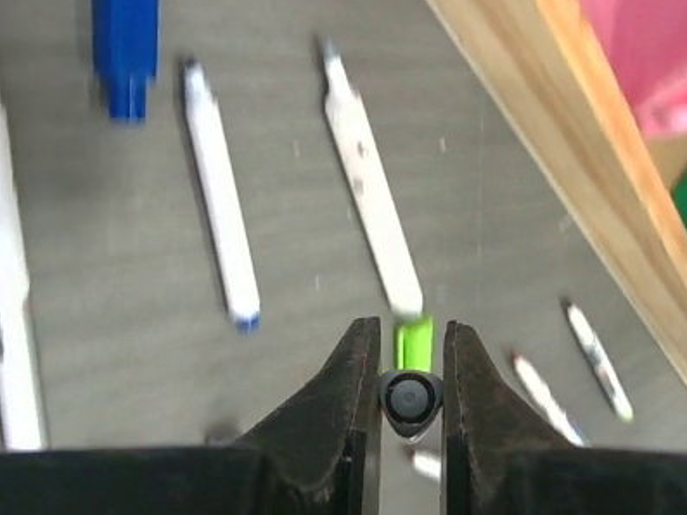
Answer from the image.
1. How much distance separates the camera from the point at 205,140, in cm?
~19.7 centimeters.
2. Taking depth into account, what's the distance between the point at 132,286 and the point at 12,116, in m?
~0.056 meters.
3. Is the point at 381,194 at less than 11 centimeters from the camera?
No.
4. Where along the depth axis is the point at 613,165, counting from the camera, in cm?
~26.1 centimeters.
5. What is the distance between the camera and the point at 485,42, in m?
~0.239 meters.
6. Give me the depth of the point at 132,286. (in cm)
~20.4 centimeters.
